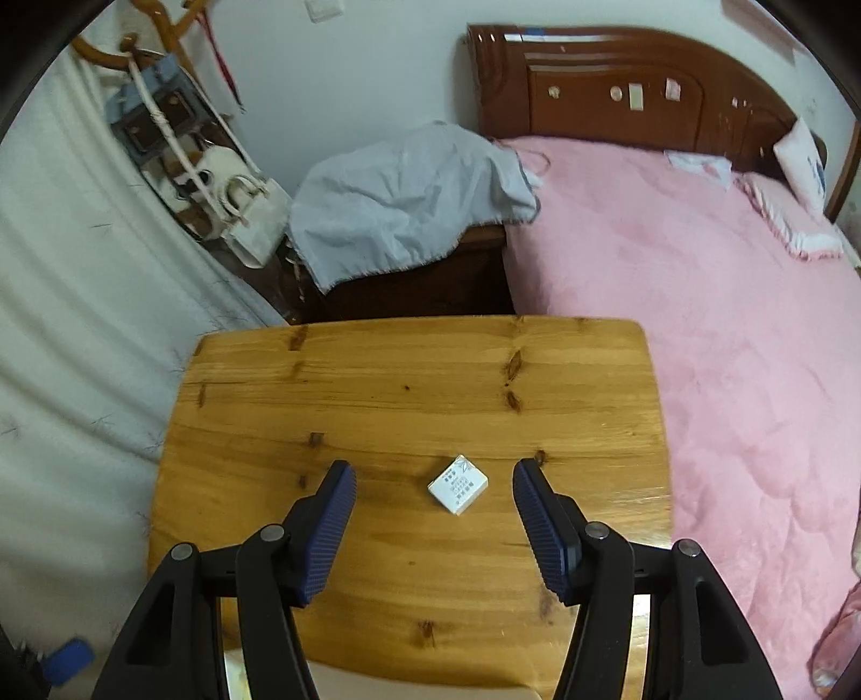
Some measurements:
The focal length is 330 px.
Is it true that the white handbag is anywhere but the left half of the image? No.
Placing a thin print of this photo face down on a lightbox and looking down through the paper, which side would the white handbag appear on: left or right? Right.
